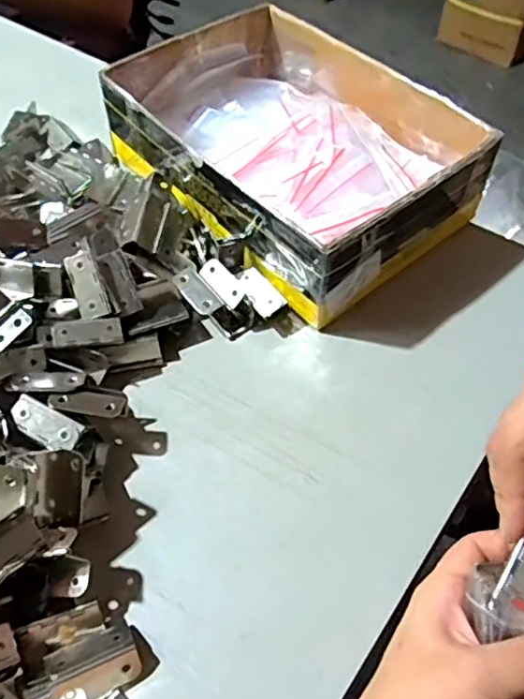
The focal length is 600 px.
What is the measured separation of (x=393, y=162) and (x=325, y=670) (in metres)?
0.339

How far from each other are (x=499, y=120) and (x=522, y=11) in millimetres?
341

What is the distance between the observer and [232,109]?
1.647ft

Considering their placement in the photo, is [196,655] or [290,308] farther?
[290,308]

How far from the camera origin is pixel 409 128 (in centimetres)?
47.4

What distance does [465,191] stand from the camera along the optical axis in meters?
0.430

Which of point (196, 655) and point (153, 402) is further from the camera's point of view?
point (153, 402)

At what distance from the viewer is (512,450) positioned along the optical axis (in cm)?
24.8

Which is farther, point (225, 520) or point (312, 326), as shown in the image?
point (312, 326)

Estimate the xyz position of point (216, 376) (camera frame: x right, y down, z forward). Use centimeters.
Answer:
(-3.0, 1.8, 39.2)

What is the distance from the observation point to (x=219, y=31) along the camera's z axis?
0.511m

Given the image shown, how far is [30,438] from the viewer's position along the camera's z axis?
329 millimetres

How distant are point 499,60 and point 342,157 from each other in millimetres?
1978

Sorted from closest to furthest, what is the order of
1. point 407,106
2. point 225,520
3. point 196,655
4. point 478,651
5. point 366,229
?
point 478,651
point 196,655
point 225,520
point 366,229
point 407,106

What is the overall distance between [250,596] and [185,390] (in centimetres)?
13.7

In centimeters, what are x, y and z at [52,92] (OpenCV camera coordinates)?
(-19.4, -23.7, 57.2)

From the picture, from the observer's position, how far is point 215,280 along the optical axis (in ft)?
1.345

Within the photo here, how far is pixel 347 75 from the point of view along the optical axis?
49.6 centimetres

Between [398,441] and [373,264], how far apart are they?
12.0 cm

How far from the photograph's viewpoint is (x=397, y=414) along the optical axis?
0.374 meters

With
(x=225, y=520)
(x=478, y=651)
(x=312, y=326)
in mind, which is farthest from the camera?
(x=312, y=326)

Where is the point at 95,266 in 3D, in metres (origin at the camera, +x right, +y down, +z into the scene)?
(-0.104, -0.052, 0.382)

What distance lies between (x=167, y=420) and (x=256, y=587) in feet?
0.387
